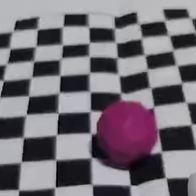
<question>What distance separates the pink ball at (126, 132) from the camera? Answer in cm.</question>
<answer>approximately 26.5 cm</answer>
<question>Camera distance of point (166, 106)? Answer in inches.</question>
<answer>approximately 12.5 in</answer>
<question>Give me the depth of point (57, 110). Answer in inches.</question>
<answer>approximately 12.7 in</answer>
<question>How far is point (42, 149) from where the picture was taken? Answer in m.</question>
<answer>approximately 0.294 m</answer>
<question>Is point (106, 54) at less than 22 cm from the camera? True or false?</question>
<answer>false</answer>
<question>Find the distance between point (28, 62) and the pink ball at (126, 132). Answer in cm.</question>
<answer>approximately 12.9 cm</answer>
